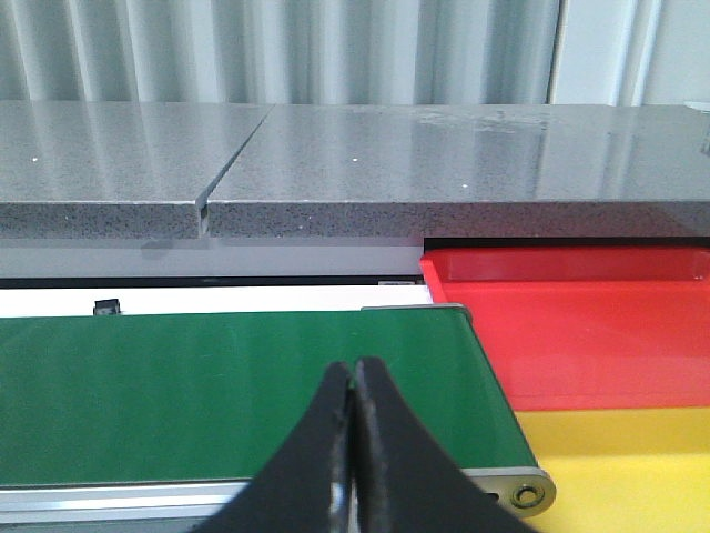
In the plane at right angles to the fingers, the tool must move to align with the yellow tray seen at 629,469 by 16.8 cm to the right and 17.5 cm down.
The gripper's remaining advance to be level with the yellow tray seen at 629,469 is 17.7 cm.
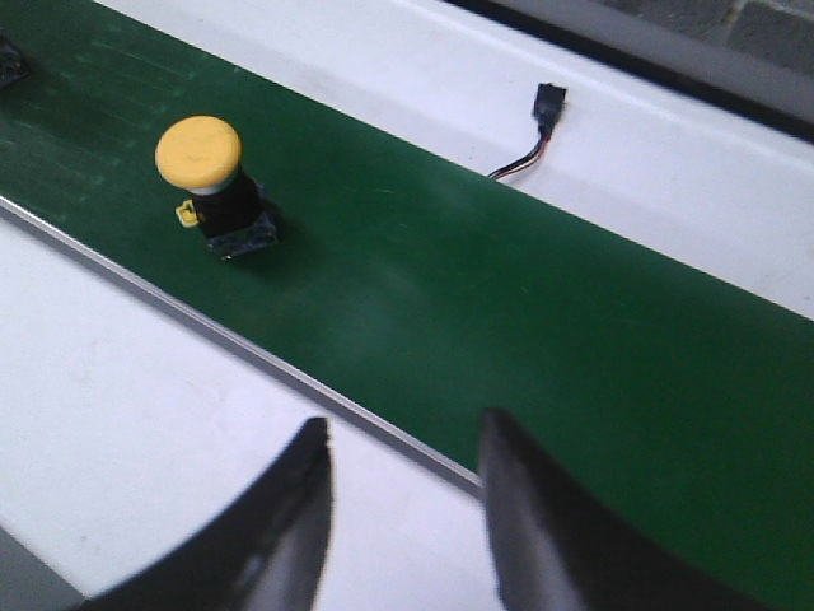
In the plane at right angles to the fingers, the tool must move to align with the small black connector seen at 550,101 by 9.6 cm to the right and 4.1 cm up.
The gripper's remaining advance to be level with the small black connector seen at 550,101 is 35.9 cm.
